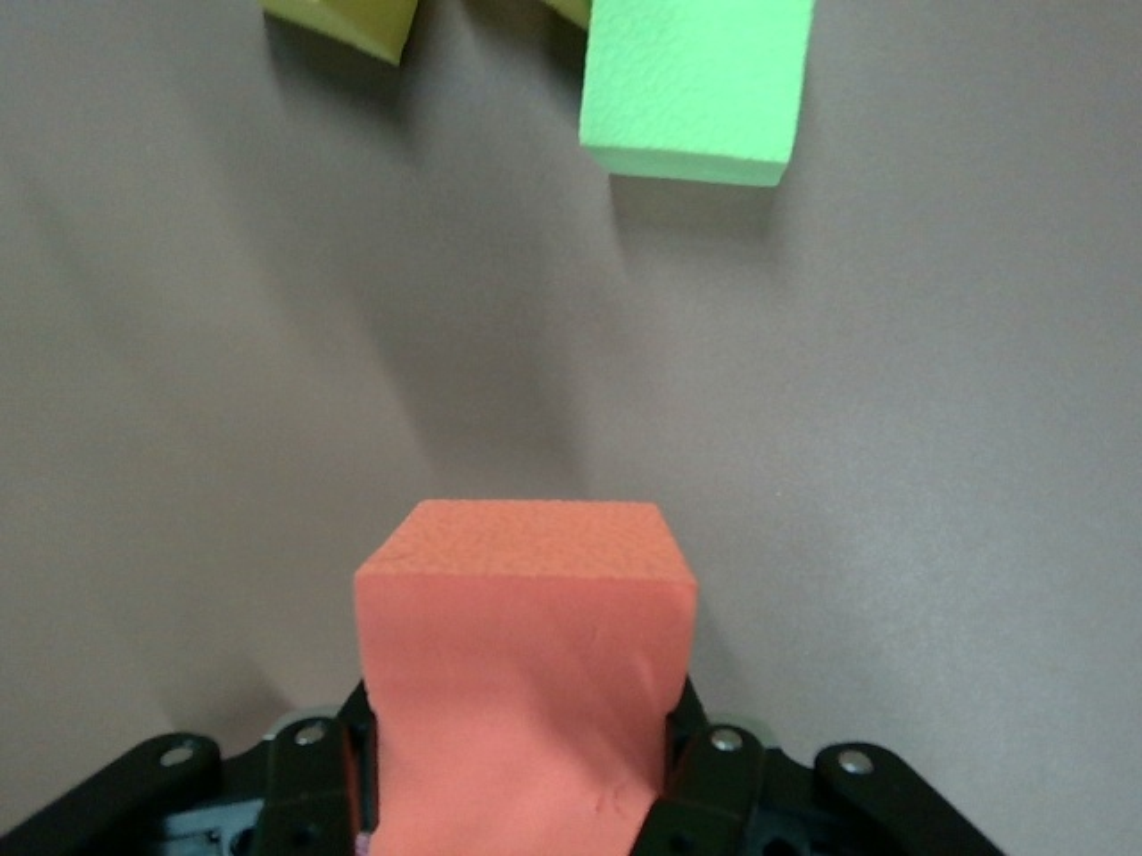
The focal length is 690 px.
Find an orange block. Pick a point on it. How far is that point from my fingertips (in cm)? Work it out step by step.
Where the fingertips would meet: pixel (533, 697), depth ~ 16.4 cm
Orange block: pixel (525, 628), depth ~ 12.0 cm
Forward = object depth - fingertip depth = 12.0 - 16.4 = -4.4 cm
Right of the fingertips ~ 0.1 cm
Down from the fingertips ~ -2.9 cm
Total distance = sqrt(forward**2 + right**2 + down**2) = sqrt((-4.4)**2 + 0.1**2 + (-2.9)**2) = 5.3 cm
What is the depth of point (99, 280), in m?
0.299
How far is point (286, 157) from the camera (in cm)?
27.3
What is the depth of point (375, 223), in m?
0.273
